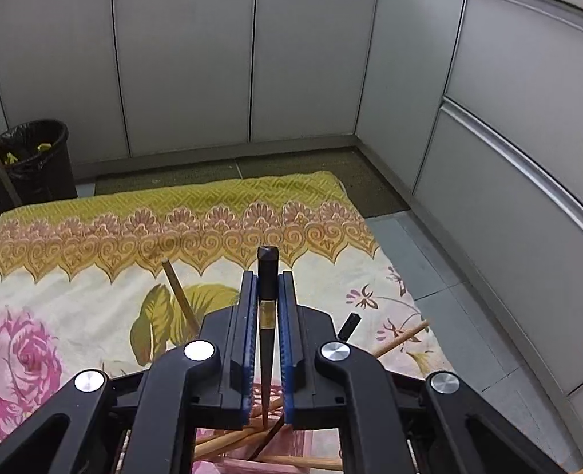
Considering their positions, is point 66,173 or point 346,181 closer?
point 66,173

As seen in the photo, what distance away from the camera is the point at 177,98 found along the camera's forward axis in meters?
0.945

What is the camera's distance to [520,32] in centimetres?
51.3

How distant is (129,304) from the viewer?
0.397 m

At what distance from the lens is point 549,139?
535 millimetres

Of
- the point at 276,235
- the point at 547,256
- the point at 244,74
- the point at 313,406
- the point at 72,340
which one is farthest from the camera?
the point at 244,74

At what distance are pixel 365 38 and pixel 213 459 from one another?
1163 mm

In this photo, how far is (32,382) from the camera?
29.5cm

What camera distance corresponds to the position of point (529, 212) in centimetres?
62.4

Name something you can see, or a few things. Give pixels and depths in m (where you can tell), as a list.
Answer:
- black bin (33,160): 0.626 m
- dark chopstick (268,326)
- pink holder (270,458)
- floral cloth (53,338): 0.340 m

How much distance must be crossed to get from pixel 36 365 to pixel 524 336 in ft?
2.983

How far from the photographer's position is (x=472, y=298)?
85.5 cm

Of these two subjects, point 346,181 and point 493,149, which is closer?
point 493,149

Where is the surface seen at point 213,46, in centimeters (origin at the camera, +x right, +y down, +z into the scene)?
(-21.8, -53.2, 87.2)

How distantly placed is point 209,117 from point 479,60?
2.587 feet

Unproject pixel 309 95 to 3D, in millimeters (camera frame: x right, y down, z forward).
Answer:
(62, -461, 1096)

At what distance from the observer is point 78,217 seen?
0.476 meters

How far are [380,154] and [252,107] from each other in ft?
1.494
